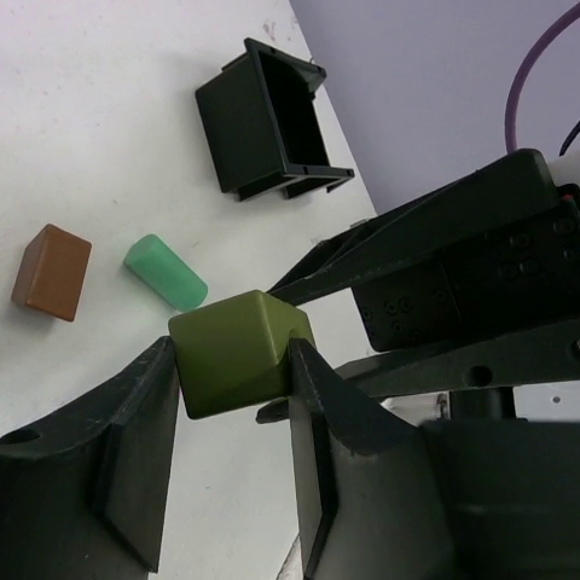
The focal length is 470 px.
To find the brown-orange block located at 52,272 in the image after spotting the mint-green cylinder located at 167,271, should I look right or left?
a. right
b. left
b
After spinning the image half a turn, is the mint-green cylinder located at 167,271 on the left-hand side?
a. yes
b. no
b
